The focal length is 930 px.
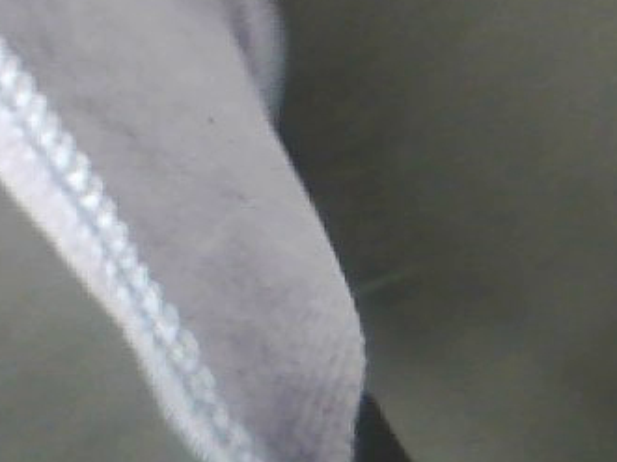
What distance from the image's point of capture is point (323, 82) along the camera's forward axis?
40.0 centimetres

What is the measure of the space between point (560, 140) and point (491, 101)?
3.3 centimetres

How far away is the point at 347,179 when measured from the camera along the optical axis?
0.396m

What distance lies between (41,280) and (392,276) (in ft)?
0.488

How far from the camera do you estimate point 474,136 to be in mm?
394

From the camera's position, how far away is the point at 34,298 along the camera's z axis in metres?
0.398

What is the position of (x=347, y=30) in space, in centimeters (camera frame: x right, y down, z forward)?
(1.7, -8.6, 40.1)

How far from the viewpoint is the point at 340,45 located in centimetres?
40.1

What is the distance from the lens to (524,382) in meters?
0.384

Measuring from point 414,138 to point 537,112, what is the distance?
5.3 cm

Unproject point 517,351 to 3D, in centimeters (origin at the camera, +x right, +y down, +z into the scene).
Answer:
(8.6, 5.0, 38.6)

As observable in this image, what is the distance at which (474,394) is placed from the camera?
15.16 inches

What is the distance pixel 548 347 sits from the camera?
15.16 inches

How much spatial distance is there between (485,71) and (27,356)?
22.9 cm

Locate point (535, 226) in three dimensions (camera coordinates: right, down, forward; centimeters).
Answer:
(9.5, -0.2, 38.9)

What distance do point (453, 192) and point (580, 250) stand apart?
5.7 cm

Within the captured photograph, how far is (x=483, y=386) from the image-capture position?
0.385m

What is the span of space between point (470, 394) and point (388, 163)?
10.2cm
